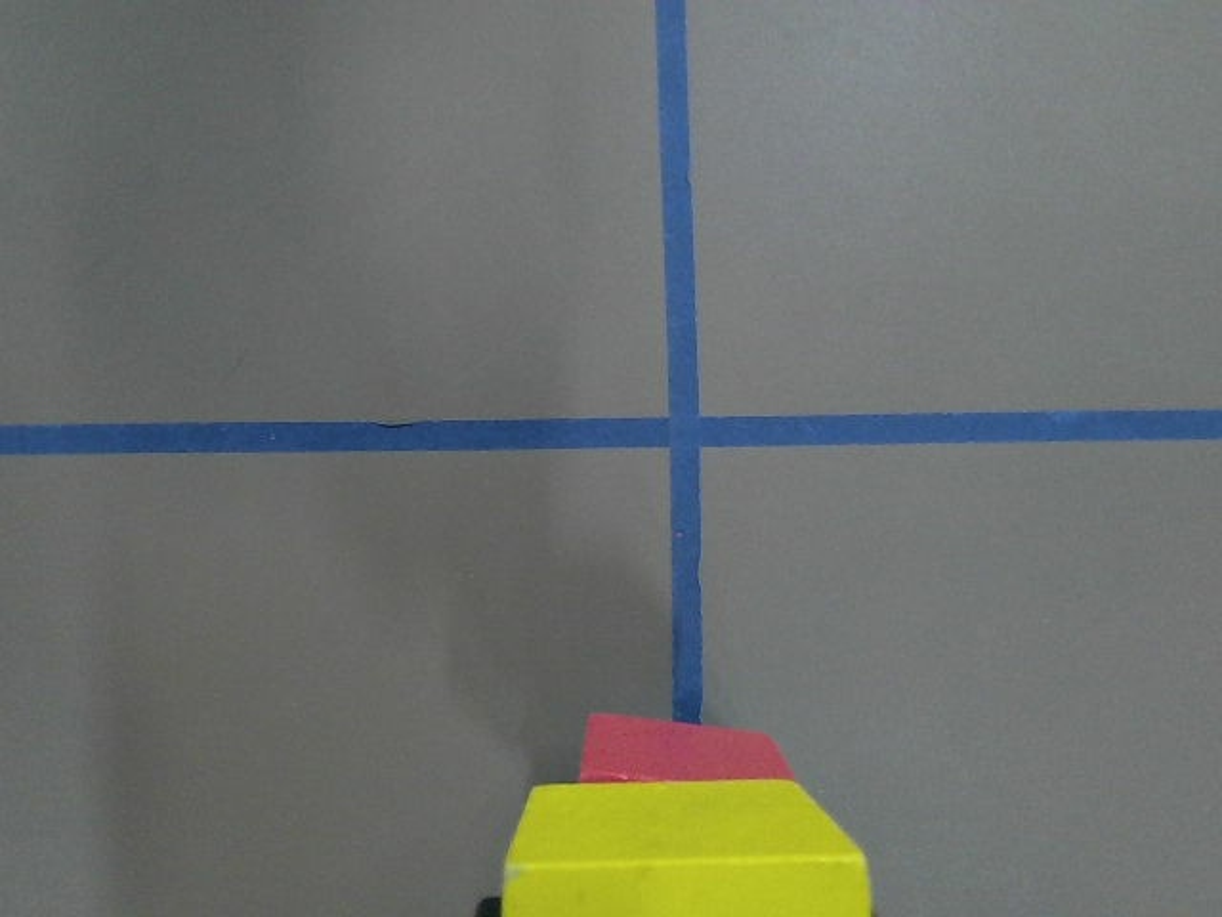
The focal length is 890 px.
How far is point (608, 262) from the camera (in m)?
0.29
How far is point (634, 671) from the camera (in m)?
0.29
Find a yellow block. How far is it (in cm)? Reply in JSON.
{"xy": [718, 849], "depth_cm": 15.1}
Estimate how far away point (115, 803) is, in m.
0.29
